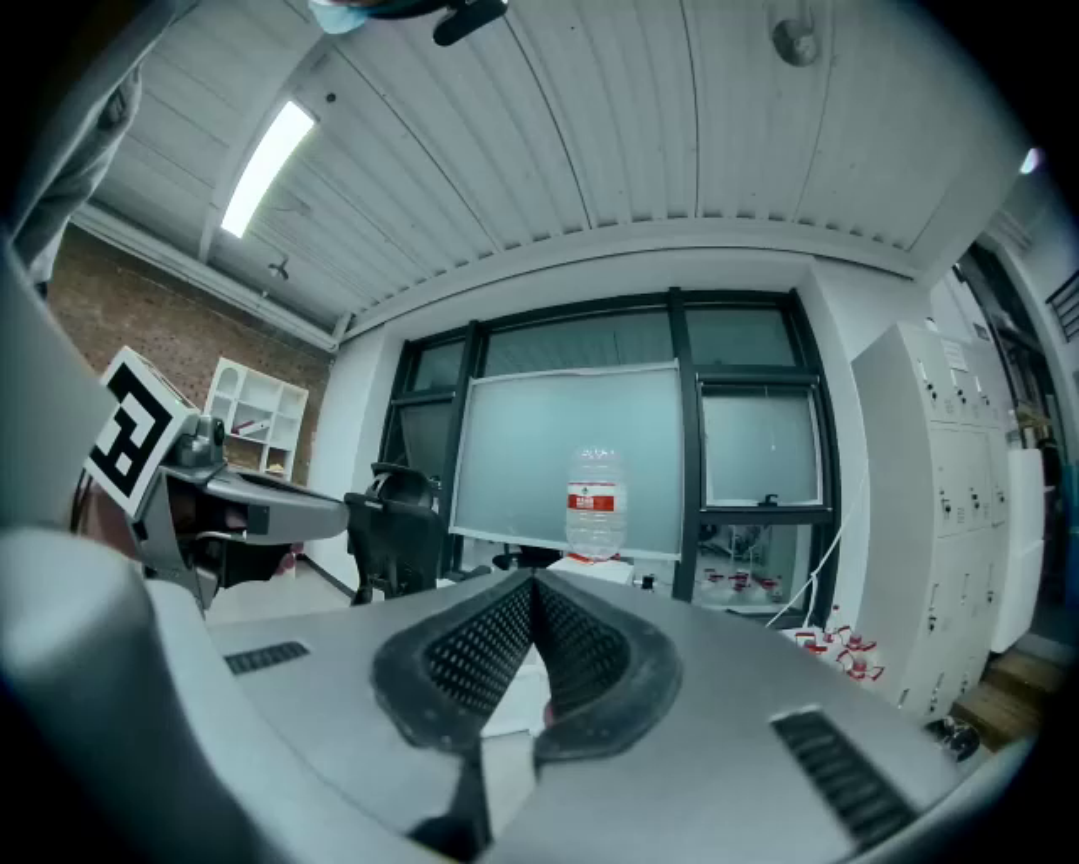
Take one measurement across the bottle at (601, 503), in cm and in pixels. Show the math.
True span ≈ 21.4 cm
Edges: (567, 503), (626, 503)
Span in pixels = 626 − 567 = 59 px
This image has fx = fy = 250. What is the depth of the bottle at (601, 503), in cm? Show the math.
Depth = focal length × true span ÷ span in pixels = 250 × 21.4 ÷ 59 = 90.7 cm
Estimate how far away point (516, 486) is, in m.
1.69
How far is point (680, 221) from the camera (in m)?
1.18
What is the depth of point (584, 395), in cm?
164.3
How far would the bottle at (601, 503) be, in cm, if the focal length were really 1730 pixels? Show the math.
Depth = focal length × true span ÷ span in pixels = 1730 × 21.4 ÷ 59 = 627.5 cm
